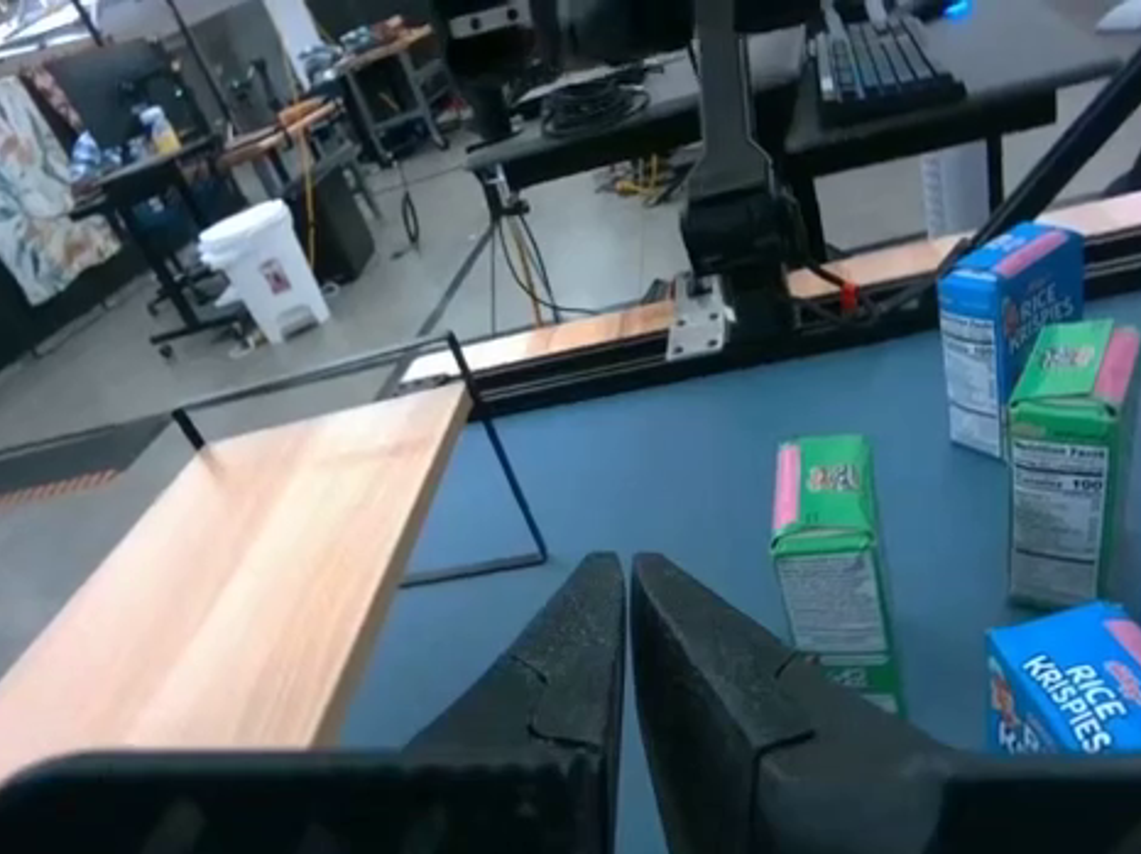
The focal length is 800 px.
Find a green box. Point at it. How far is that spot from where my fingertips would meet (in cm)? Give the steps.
Where the fingertips would meet: at (626, 586), depth ~ 11.0 cm
Green box: at (826, 551), depth ~ 30.7 cm
Forward = object depth - fingertip depth = 30.7 - 11.0 = 19.7 cm
Right of the fingertips ~ 9.6 cm
Down from the fingertips ~ 2.1 cm
Total distance = sqrt(forward**2 + right**2 + down**2) = sqrt(19.7**2 + 9.6**2 + 2.1**2) = 22.0 cm
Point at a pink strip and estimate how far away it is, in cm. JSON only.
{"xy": [1129, 637], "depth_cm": 22.9}
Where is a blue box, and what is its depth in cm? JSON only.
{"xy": [1093, 696], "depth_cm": 21.7}
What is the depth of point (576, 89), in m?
1.088
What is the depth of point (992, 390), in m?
0.459
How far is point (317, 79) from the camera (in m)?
4.671
